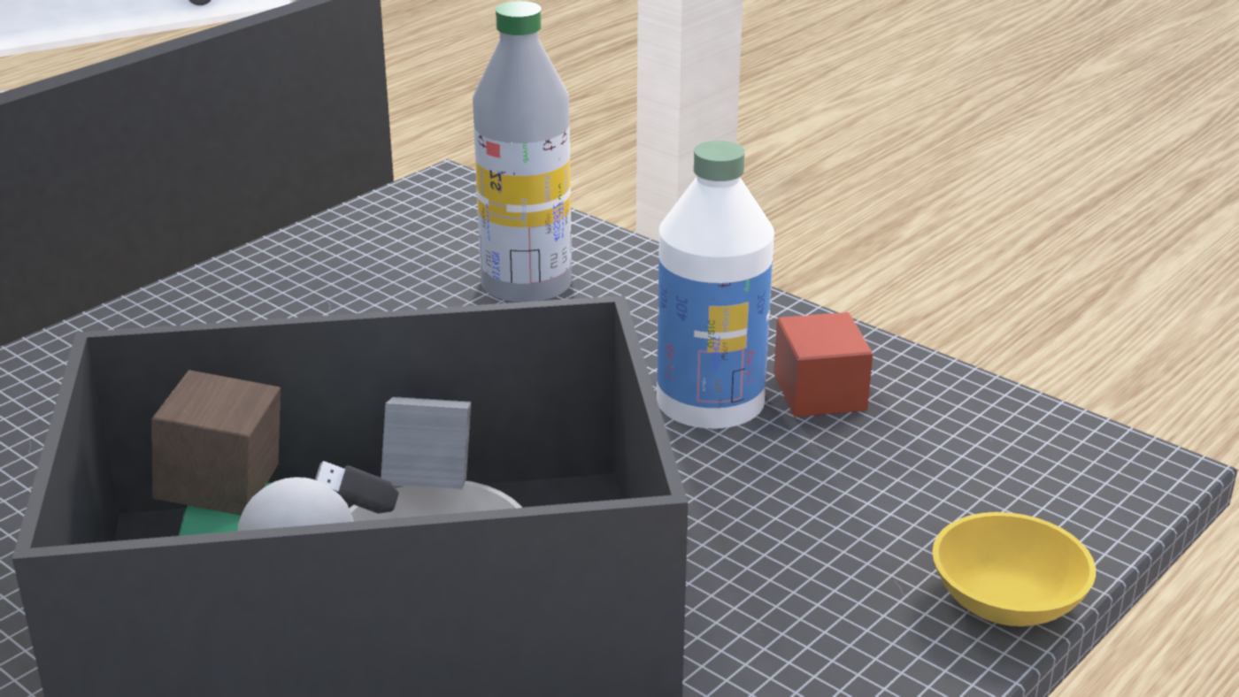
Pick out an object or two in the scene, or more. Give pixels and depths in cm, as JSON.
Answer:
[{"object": "plug", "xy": [359, 487], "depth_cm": 81.8}, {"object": "bottle", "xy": [714, 296], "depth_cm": 97.8}]

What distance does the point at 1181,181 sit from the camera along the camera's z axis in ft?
10.001

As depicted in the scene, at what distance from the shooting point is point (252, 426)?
82.8 cm

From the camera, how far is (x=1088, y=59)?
359.4cm

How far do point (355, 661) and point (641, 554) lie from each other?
14.4cm

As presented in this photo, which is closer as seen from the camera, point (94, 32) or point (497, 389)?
point (497, 389)

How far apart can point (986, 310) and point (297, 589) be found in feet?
6.638

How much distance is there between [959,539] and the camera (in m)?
0.897

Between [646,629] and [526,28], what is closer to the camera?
[646,629]

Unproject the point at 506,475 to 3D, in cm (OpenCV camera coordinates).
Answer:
(-6.6, 7.5, 96.8)

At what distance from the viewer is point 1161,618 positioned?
77.67 inches

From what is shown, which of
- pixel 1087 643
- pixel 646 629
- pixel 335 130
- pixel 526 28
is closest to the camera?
pixel 646 629

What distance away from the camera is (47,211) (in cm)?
120.1

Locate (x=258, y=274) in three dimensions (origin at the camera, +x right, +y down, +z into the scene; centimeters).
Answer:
(-26.4, -5.4, 120.0)

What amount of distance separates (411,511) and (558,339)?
0.126 metres

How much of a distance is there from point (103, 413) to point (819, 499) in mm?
410

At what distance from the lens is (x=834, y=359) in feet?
3.341

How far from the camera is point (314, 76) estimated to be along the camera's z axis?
1350mm
